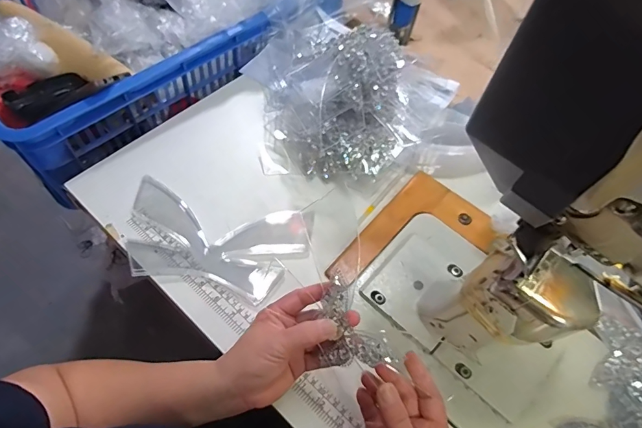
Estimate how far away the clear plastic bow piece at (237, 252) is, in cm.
49.9
